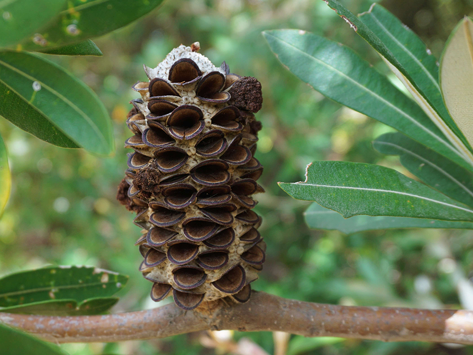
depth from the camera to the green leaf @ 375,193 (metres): 0.21
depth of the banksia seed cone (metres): 0.23
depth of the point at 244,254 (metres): 0.25
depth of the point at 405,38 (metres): 0.27
